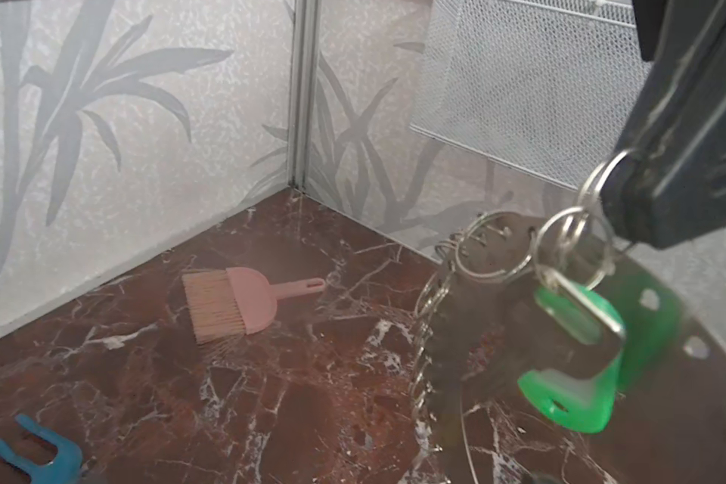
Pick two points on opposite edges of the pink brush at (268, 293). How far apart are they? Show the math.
Real size ~ 19.7 cm
Edge pixels: (188, 310), (325, 282)
Size in pixels = sqrt((325 - 188)**2 + (310 - 282)**2) = 140 px
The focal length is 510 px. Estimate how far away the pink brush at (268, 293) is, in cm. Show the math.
Distance = focal length * real size / size in pixels = 510 * 19.7 / 140 = 71.8 cm
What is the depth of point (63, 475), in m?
0.474
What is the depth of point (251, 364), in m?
0.612
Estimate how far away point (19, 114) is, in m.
0.587
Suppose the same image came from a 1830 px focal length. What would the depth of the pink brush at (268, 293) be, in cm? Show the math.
Distance = focal length * real size / size in pixels = 1830 * 19.7 / 140 = 257.5 cm
